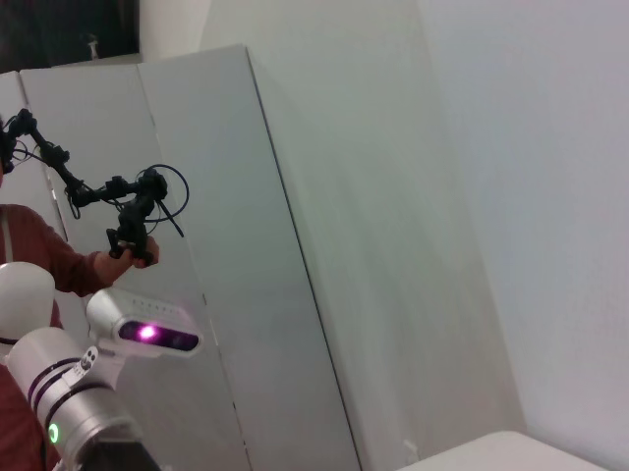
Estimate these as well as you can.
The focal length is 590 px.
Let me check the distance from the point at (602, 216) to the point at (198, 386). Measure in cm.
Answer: Looks like 140.0 cm.
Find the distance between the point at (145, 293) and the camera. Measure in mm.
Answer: Roughly 1696 mm from the viewpoint.
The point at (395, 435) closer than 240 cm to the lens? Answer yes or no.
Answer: yes
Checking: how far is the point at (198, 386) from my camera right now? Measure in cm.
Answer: Around 173.8 cm.
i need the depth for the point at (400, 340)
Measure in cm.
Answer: The camera is 142.6 cm from the point at (400, 340).
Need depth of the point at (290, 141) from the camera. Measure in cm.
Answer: I'd say 170.8 cm.
